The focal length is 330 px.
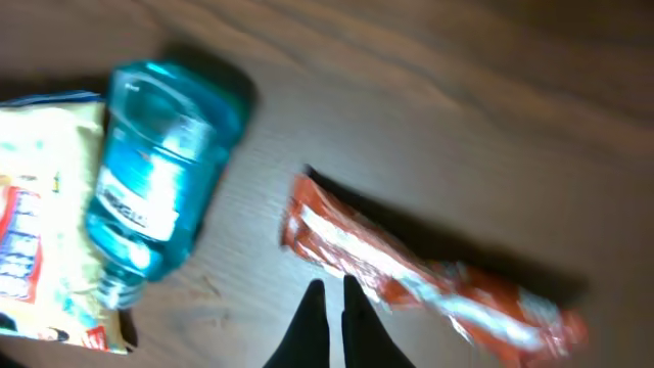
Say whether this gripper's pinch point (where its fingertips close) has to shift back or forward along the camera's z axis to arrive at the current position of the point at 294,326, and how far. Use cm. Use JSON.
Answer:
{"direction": "back", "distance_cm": 2.7}

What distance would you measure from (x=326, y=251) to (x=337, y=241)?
0.037 ft

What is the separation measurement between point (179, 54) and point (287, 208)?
11.8 centimetres

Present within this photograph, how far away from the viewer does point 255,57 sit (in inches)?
7.67

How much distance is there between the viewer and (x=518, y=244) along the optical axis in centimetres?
18.9

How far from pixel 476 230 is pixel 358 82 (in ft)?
0.359

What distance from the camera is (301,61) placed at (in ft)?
0.620

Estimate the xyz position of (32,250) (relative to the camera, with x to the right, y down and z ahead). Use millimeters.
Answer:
(-207, 48, 233)

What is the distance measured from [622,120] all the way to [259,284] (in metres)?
0.235

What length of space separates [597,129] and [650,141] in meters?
0.024

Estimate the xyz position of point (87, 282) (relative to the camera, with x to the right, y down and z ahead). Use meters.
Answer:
(-0.175, 0.074, 0.242)

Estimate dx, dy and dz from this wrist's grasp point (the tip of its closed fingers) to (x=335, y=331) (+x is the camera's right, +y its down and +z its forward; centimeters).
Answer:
(0.9, 7.3, 14.4)

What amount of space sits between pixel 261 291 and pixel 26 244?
16.9cm

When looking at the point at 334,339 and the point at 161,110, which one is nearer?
the point at 161,110

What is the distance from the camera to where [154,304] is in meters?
0.275

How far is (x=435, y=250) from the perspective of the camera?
202 mm

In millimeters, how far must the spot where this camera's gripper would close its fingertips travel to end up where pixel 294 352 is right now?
36

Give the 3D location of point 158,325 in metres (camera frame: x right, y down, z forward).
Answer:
(-0.141, 0.122, 0.281)

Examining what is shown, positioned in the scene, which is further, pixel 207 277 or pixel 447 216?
pixel 207 277

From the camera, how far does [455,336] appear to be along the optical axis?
21.7 cm

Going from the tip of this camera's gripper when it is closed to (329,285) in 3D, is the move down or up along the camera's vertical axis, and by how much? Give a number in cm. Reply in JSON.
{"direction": "down", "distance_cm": 3.6}

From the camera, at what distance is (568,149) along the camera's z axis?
6.67 inches

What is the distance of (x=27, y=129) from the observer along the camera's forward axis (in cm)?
21.2

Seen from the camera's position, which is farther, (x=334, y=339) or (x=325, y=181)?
(x=334, y=339)

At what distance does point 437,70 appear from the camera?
0.173m

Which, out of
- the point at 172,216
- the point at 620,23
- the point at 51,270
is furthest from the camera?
the point at 51,270

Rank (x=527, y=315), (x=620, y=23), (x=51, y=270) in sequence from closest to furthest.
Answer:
1. (x=620, y=23)
2. (x=527, y=315)
3. (x=51, y=270)
